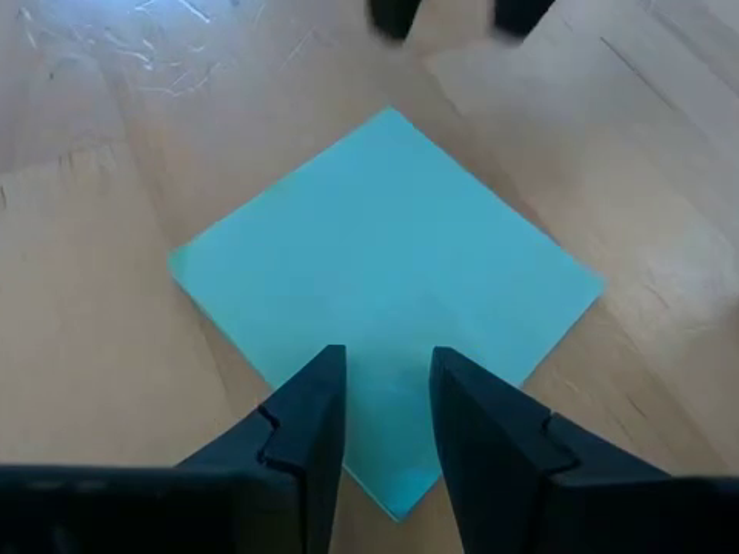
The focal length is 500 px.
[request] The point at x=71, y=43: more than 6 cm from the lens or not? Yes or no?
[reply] yes
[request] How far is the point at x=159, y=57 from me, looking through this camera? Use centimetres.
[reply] About 13.7 cm from the camera.
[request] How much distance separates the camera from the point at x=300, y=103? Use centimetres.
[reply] That's 13.5 cm.
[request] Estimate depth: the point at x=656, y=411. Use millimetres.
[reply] Around 109 mm.
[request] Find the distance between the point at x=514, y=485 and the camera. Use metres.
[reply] I'd say 0.068 m.
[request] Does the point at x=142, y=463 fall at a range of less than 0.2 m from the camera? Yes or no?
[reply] yes
